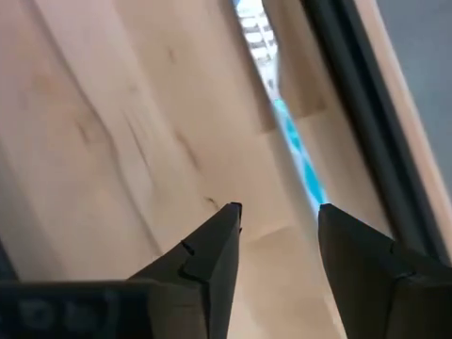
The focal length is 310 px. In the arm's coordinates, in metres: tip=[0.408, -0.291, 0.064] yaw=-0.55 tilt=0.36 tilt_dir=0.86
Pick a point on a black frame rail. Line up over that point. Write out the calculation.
Black frame rail: at (370, 141)
Spot straight below the gripper: (266, 199)
Gap right in the picture ≈ 0.055 m
Gap up in the picture ≈ 0.034 m
Picture right, in the arm's axes = (cos(yaw), sin(yaw)) = (cos(-0.55), sin(-0.55)) = (0.853, -0.523)
Picture up, in the arm's axes = (-sin(yaw), cos(yaw)) = (0.523, 0.853)
Move = gap right · picture right + gap up · picture up = 0.055 · (0.853, -0.523) + 0.034 · (0.523, 0.853) = (0.065, 0.000) m
Target = tip + move = (0.408, -0.291) + (0.065, 0.000) = (0.473, -0.291) m
Distance to move = √(0.065² + 0.000²) = 0.065 m
Lined up before moving (within 0.02 m)? 0.065 ≥ 0.02, so no
